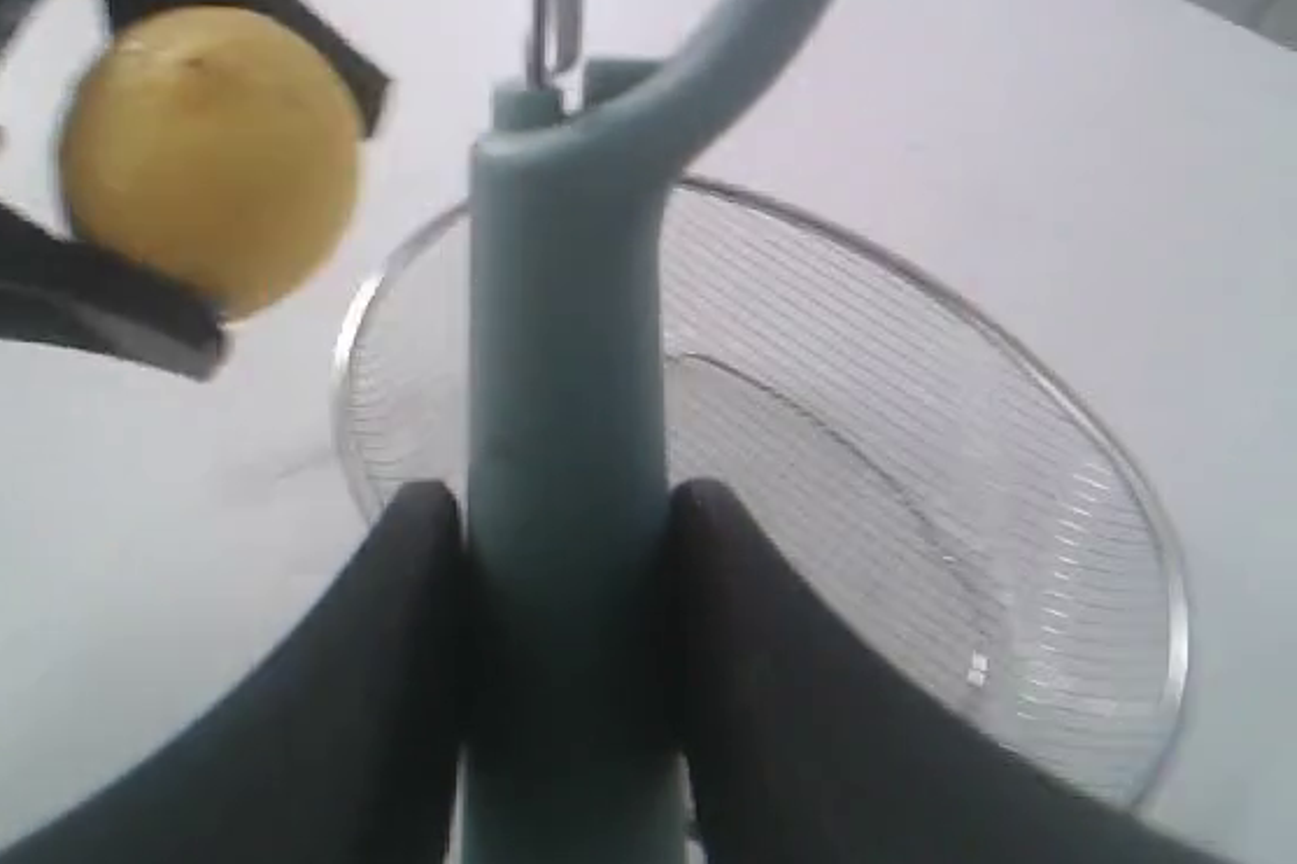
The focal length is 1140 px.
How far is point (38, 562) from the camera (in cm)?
43.9
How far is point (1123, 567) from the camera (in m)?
0.382
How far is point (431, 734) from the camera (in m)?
0.100
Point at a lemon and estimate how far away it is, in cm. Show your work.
Position in the image: (208, 159)
Endpoints: (85, 75), (345, 225)
Size in the image = √((345 − 85)² + (225 − 75)²) = 300 px
True size ≈ 5.6 cm
Depth = focal length × true size ÷ size in the image = 1140 × 5.6 ÷ 300 = 21.3 cm
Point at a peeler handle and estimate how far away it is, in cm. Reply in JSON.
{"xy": [569, 457], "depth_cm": 10.1}
